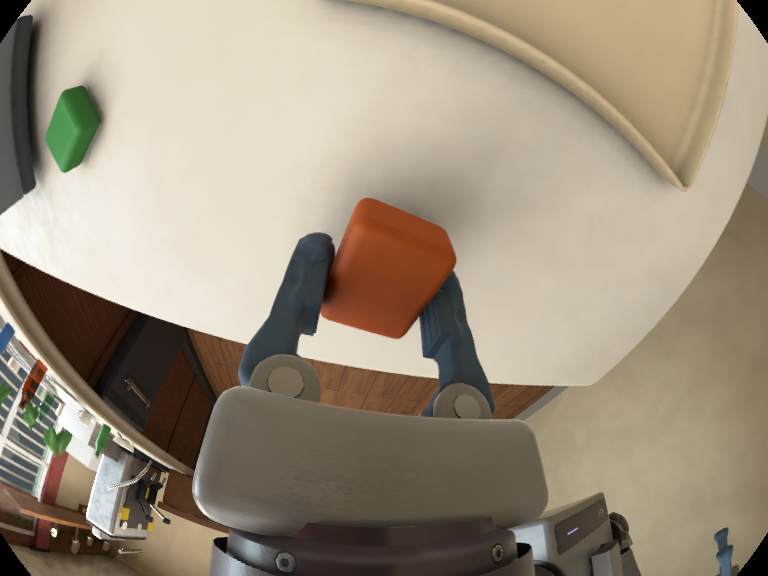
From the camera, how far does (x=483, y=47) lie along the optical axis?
3.25 inches

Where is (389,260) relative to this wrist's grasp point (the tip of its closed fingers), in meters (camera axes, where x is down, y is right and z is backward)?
(-0.001, 0.005, 0.031)

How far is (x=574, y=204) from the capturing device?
0.131m

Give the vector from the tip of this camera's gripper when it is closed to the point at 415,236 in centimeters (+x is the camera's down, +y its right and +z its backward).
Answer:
(-0.9, 1.3, 3.3)

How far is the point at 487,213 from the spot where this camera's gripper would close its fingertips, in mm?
69

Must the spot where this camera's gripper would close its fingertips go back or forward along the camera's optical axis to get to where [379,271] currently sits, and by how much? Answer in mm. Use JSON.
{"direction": "back", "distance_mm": 28}

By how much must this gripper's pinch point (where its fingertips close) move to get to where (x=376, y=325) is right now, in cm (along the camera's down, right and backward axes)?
(2.3, 0.0, 1.0)

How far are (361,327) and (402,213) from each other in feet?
0.161

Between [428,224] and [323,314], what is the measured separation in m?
0.055

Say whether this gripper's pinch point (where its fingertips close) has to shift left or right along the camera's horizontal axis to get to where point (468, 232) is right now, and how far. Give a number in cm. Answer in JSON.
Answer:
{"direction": "right", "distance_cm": 5.0}

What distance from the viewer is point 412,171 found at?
0.125m

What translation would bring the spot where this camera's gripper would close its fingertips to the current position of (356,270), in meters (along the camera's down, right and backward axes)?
(0.002, -0.007, 0.029)

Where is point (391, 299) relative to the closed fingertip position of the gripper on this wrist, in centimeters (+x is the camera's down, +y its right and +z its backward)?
(1.2, 0.6, 2.0)

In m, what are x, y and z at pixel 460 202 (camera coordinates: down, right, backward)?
(-0.045, 0.040, -0.135)

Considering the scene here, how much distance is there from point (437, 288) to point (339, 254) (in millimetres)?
38

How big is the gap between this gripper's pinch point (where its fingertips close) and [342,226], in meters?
0.038

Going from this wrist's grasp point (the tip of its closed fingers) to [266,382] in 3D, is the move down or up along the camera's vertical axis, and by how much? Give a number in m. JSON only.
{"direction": "down", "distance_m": 0.031}

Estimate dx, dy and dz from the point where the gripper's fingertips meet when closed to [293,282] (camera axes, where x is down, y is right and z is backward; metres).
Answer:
(0.006, -0.029, 0.031)

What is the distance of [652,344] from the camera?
1.443 m

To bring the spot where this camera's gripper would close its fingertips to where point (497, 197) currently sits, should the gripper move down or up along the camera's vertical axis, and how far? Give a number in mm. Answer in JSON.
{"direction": "up", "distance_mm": 40}
